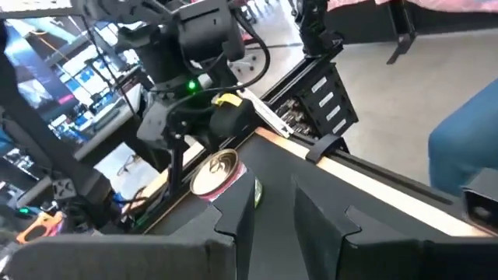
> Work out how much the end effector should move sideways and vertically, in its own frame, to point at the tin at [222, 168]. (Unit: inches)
left by 2.1 inches, then down by 4.1 inches
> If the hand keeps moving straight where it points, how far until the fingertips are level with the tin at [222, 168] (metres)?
0.232 metres
